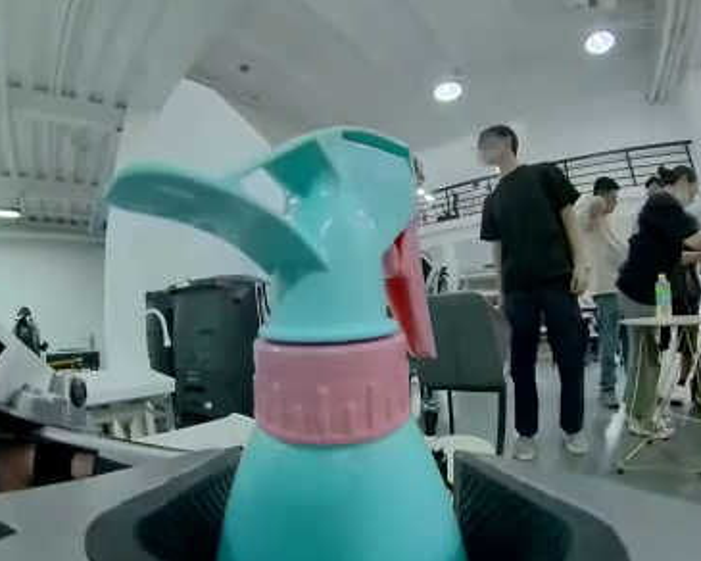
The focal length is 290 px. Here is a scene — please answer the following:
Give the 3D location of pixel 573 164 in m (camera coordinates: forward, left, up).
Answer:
(4.494, -4.082, 2.246)

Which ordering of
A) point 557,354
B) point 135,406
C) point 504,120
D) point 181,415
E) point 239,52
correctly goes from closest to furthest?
point 135,406 < point 557,354 < point 181,415 < point 239,52 < point 504,120

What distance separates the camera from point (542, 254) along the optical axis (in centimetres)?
120.7

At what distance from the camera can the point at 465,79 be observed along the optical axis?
5023mm

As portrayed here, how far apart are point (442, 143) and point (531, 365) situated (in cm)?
654.8

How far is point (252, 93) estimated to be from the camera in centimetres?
534.2

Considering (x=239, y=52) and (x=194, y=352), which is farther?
(x=239, y=52)

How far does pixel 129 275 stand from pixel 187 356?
67.0cm

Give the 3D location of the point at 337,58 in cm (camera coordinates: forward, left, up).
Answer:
(473.1, 23.8, 408.3)

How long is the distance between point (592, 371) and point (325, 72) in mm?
6358

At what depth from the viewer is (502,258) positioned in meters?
1.416

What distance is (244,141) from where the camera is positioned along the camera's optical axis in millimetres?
3381

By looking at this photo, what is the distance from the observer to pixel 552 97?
4642mm

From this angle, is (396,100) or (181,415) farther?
(396,100)

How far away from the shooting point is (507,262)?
136.2 cm

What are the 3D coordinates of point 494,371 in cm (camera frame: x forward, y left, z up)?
(105.9, -58.3, -35.8)

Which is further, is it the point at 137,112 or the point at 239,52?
the point at 239,52

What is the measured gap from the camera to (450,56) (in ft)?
14.988

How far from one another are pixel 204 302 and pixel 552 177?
1.989 m

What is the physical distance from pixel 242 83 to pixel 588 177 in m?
6.667

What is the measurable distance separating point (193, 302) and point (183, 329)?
7.78 inches

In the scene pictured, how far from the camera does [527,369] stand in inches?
51.18

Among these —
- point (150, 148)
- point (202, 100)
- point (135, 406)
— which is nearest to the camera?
point (135, 406)
